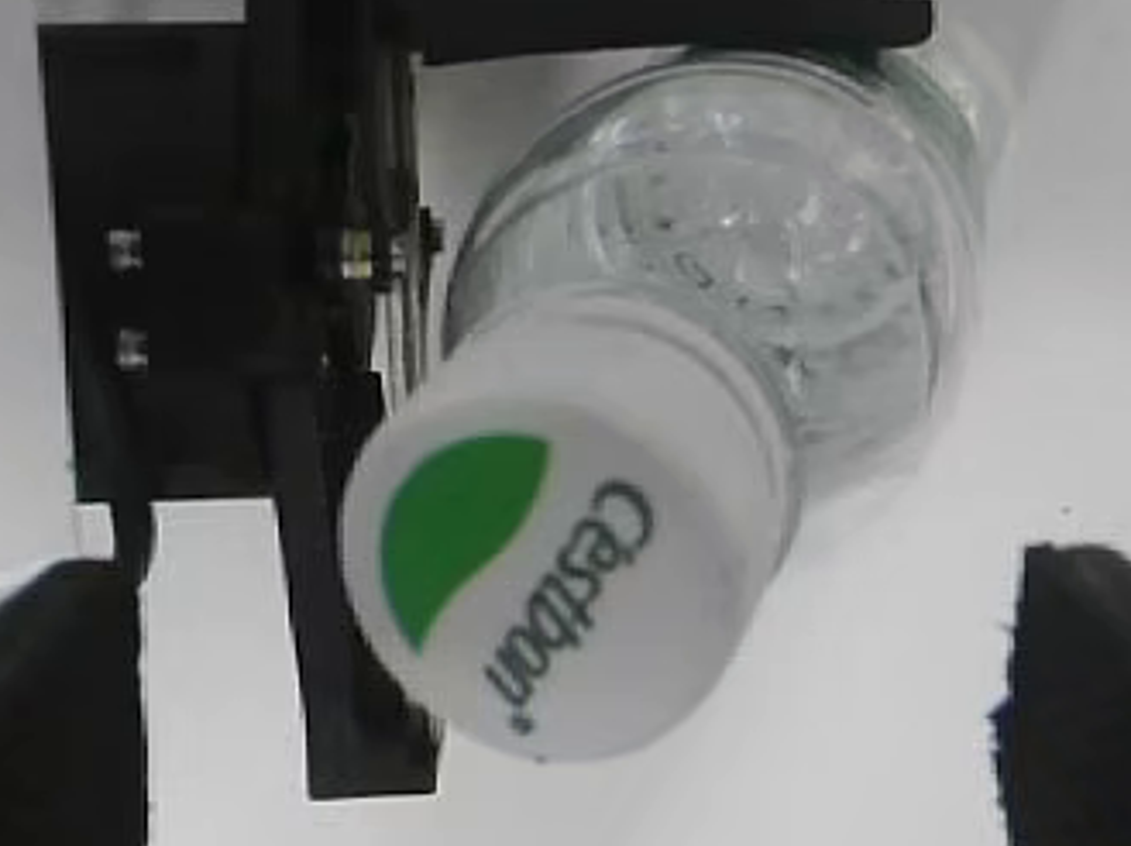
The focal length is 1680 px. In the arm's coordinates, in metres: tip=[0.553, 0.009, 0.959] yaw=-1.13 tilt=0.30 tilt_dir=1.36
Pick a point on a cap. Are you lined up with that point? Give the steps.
Cap: pixel (572, 538)
Spot straight below the gripper: (596, 648)
Error right in the image ≈ -0.002 m
Error up in the image ≈ 0.008 m
Image right, in the arm's axes = (cos(yaw), sin(yaw)) = (cos(-1.13), sin(-1.13)) = (0.427, -0.904)
Image up, in the arm's axes = (-sin(yaw), cos(yaw)) = (0.904, 0.427)
Move = error right × image right + error up × image up = -0.002 × (0.427, -0.904) + 0.008 × (0.904, 0.427) = (0.006, 0.005) m
Goal = tip + move = (0.553, 0.009) + (0.006, 0.005) = (0.559, 0.014) m
Length of the move = √(0.006² + 0.005²) = 0.008 m
Lined up (within 0.02 m)? 0.008 < 0.02, so yes
